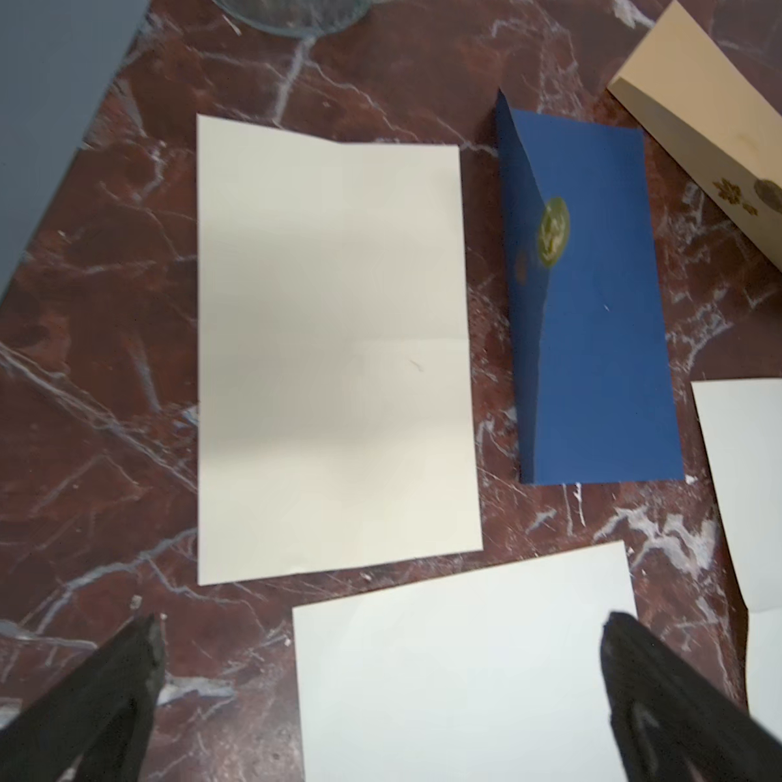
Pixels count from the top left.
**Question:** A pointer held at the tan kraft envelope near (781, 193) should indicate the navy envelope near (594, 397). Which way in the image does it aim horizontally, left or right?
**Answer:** left

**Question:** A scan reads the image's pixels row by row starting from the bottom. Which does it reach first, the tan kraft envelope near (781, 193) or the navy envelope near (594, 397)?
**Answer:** the navy envelope

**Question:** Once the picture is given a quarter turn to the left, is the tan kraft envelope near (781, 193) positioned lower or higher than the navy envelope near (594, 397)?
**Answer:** higher

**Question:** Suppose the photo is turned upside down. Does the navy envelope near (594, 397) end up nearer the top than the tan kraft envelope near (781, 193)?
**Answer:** yes

